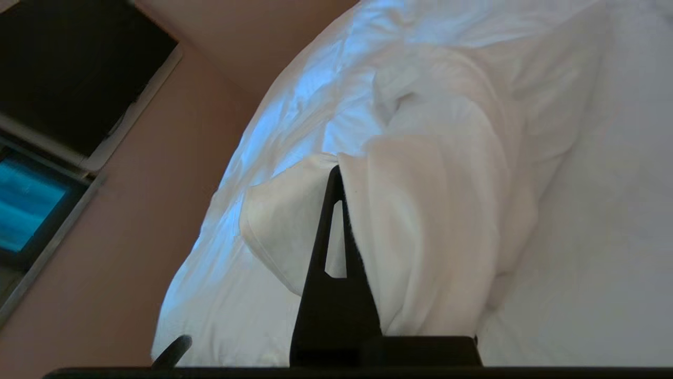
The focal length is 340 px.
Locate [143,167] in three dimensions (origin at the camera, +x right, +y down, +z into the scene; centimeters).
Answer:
(-134.4, -15.3, 232.5)

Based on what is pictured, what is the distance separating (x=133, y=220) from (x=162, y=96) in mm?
1038

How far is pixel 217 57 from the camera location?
9.710 feet

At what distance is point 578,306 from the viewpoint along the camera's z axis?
47.6cm

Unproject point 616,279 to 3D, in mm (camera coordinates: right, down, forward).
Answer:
(382, 123, 461)

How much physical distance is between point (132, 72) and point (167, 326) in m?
2.02

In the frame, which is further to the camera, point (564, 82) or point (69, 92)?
point (69, 92)

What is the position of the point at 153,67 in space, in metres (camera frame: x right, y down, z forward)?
(-1.408, -0.935, 2.570)

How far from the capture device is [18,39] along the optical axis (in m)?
1.95

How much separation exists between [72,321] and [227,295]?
1.28m

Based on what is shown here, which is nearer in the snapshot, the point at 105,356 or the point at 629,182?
the point at 629,182

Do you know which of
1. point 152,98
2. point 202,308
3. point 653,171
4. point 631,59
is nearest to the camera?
point 653,171

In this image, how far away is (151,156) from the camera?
239.7cm

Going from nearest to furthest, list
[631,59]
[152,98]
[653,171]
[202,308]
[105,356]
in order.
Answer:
[653,171]
[631,59]
[202,308]
[105,356]
[152,98]

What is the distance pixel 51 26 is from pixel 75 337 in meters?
1.86

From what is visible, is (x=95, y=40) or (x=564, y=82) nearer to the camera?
(x=564, y=82)

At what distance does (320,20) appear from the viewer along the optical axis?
2576mm

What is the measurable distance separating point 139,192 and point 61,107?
66.2cm

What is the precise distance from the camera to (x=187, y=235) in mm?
2380

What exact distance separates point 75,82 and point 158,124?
1.776ft

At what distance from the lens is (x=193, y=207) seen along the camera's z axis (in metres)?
2.49

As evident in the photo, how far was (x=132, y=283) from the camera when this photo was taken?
201.4cm

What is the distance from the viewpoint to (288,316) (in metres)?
0.84
